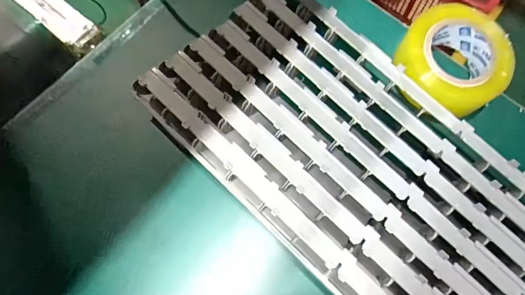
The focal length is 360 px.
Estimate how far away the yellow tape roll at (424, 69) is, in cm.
44.5
